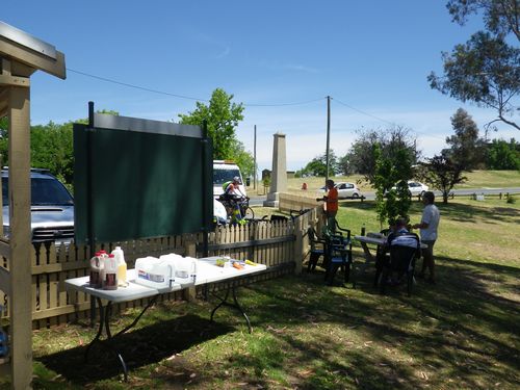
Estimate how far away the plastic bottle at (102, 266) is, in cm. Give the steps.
Edge pixels: (103, 249), (103, 288)
True size ≈ 35.1 cm
Size in pixels = 288 − 249 = 39 px
Focal length ≈ 450 px
Distance from the camera = focal length × true size ÷ size in pixels = 450 × 35.1 ÷ 39 = 405.0 cm
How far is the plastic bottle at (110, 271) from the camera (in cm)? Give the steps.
Edge pixels: (110, 253), (110, 289)
True size ≈ 32.1 cm
Size in pixels = 289 − 253 = 36 px
Distance from the camera = focal length × true size ÷ size in pixels = 450 × 32.1 ÷ 36 = 401.2 cm
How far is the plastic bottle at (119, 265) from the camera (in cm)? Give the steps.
Edge pixels: (116, 246), (124, 286)
True size ≈ 37.8 cm
Size in pixels = √((124 − 116)² + (286 − 246)²) = 41 px
Distance from the camera = focal length × true size ÷ size in pixels = 450 × 37.8 ÷ 41 = 414.9 cm
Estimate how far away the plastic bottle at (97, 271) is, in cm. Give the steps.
Edge pixels: (97, 251), (96, 287)
True size ≈ 32.6 cm
Size in pixels = √((97 − 96)² + (287 − 251)²) = 36 px
Distance from the camera = focal length × true size ÷ size in pixels = 450 × 32.6 ÷ 36 = 407.5 cm
